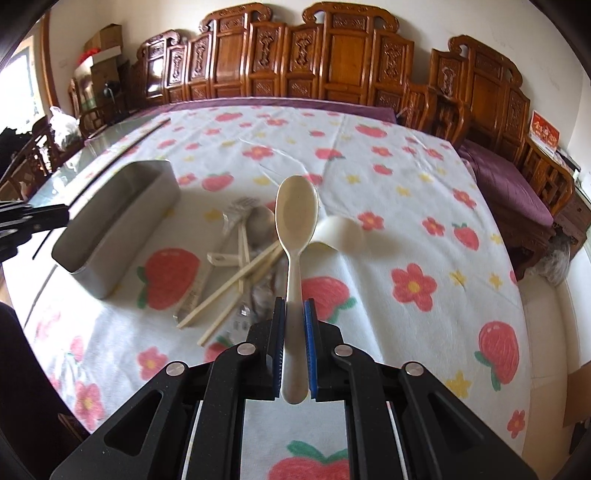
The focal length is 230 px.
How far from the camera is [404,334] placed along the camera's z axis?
0.586 ft

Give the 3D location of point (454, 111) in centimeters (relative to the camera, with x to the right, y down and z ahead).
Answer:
(56.1, -46.5, 57.1)

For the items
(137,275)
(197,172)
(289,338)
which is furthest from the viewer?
(197,172)

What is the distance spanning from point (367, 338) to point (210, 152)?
41.3 centimetres

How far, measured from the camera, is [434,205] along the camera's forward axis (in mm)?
305

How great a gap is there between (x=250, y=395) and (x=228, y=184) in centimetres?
30.6

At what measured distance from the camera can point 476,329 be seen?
0.173 metres

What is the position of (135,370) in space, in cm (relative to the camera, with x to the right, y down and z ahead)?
(-14.8, 11.8, 14.6)

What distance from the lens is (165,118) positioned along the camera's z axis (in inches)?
24.77

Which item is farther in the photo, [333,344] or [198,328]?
[198,328]

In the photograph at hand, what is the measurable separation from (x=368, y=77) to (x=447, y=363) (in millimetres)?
1266

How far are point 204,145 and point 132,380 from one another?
43.7 centimetres

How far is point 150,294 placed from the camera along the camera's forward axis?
201 millimetres

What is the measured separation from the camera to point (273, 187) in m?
0.319

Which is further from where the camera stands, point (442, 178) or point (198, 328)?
point (442, 178)

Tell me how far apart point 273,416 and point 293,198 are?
6.52 inches

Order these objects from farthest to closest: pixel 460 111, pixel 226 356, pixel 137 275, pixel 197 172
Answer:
1. pixel 460 111
2. pixel 197 172
3. pixel 137 275
4. pixel 226 356

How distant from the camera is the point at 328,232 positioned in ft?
0.758

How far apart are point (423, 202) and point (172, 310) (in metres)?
0.359

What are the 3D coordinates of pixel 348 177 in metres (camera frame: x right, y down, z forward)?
(0.083, -0.098, 0.341)

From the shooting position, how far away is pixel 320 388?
0.208ft

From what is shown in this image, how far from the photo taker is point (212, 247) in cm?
24.4

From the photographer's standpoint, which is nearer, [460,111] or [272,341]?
[272,341]
